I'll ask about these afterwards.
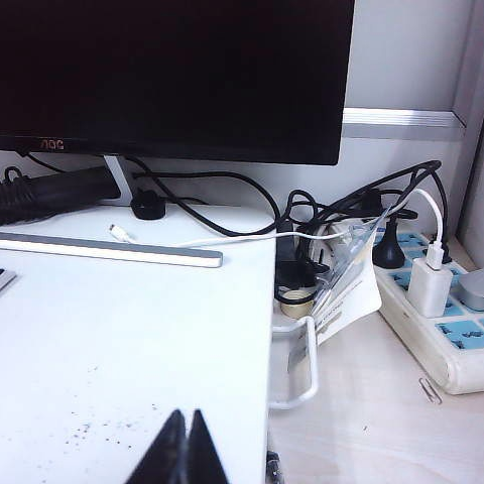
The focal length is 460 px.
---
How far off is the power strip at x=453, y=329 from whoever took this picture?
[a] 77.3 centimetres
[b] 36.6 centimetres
b
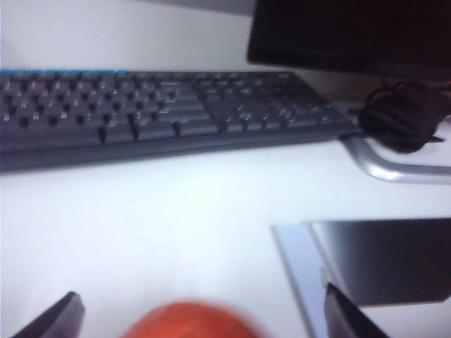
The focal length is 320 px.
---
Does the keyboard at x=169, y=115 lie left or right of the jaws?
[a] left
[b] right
a
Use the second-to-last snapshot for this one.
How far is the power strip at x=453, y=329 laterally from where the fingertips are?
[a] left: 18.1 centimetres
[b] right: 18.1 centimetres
b
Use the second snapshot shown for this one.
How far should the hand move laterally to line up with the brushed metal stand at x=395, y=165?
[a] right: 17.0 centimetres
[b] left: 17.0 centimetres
a
